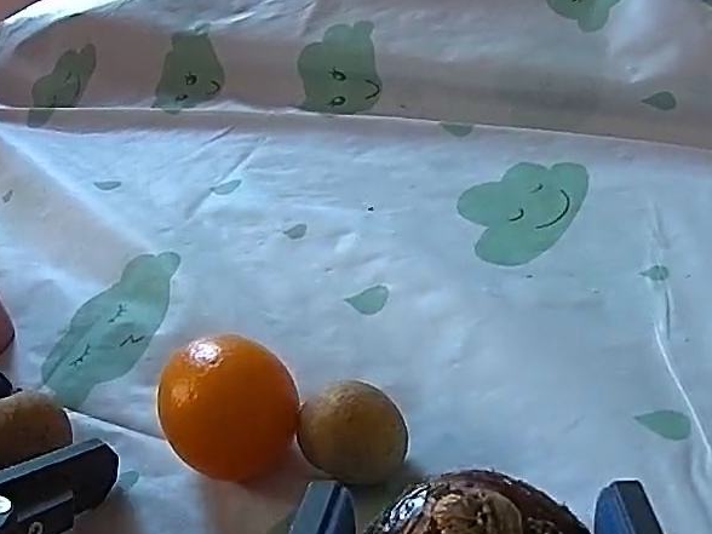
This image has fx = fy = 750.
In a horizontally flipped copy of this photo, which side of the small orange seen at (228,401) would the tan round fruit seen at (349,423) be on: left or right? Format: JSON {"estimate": "left"}
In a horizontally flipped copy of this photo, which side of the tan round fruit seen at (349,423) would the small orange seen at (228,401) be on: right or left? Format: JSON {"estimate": "right"}
